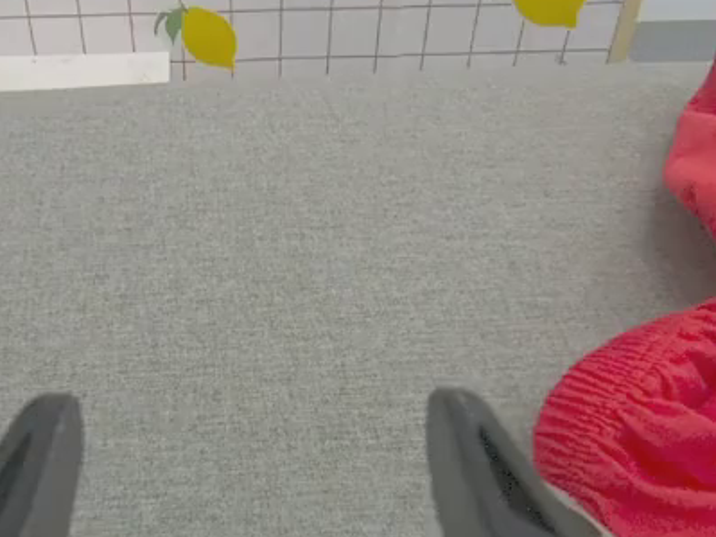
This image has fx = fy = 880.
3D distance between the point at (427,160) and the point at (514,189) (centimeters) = 4
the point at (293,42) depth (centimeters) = 91
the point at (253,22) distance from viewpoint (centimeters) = 89
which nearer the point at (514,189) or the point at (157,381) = point at (157,381)
